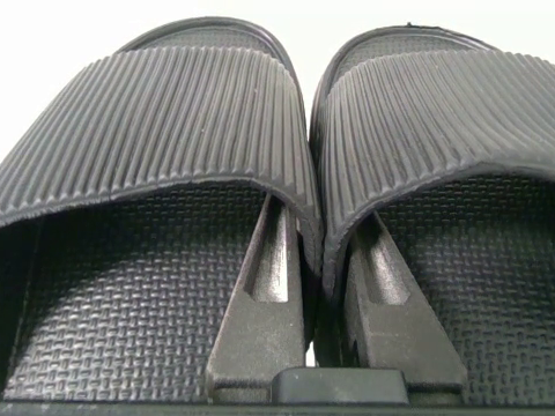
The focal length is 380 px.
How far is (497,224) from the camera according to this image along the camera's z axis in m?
0.104

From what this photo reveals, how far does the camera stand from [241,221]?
0.112 meters

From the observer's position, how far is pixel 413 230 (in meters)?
0.106

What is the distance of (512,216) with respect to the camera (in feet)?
0.347

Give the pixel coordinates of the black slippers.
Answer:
(175, 127)

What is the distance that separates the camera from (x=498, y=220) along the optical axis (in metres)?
0.106

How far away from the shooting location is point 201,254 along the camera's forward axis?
0.348 ft

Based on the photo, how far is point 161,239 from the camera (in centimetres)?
10.8
